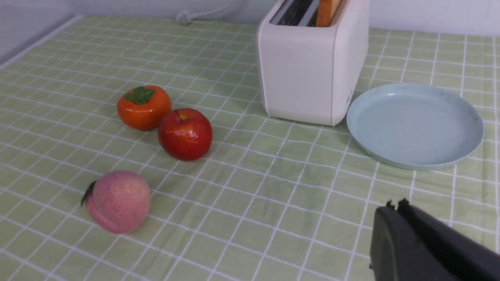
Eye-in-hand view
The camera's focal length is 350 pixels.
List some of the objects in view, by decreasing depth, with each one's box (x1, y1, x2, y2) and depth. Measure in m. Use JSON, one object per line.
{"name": "orange persimmon", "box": [117, 85, 171, 131], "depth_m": 0.592}
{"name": "light blue plate", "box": [347, 83, 484, 171], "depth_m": 0.547}
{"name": "red apple", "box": [157, 108, 213, 161], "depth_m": 0.512}
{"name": "pink peach", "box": [81, 171, 150, 234], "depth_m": 0.437}

